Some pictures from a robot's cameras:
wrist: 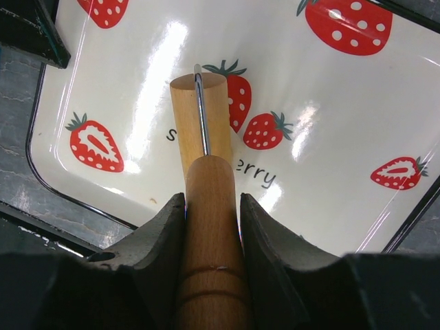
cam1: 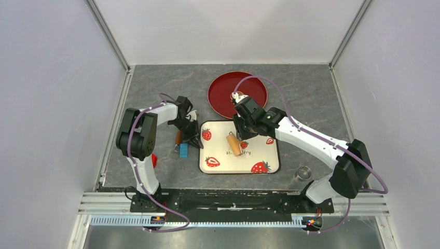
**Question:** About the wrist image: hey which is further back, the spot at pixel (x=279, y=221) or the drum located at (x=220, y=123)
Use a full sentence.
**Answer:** Of the spot at pixel (x=279, y=221) and the drum located at (x=220, y=123), the camera is farther from the spot at pixel (x=279, y=221).

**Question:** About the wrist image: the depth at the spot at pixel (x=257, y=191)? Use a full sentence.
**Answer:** In camera coordinates, the spot at pixel (x=257, y=191) has a depth of 283 mm.

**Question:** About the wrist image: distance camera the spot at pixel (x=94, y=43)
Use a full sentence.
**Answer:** The spot at pixel (x=94, y=43) sits 258 mm from the camera.

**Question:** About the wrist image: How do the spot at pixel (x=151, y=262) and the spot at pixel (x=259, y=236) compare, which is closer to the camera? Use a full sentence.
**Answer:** Checking the spot at pixel (x=151, y=262) against the spot at pixel (x=259, y=236), the one with less depth is the spot at pixel (x=151, y=262).

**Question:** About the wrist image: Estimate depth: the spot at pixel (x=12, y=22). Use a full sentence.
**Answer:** The scene depth at the spot at pixel (x=12, y=22) is 216 mm.

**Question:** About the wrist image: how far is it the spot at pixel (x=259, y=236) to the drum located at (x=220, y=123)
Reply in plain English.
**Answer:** Straight-line distance, the spot at pixel (x=259, y=236) to the drum located at (x=220, y=123): 119 mm.

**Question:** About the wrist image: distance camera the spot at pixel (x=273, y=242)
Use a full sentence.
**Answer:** The depth of the spot at pixel (x=273, y=242) is 85 mm.

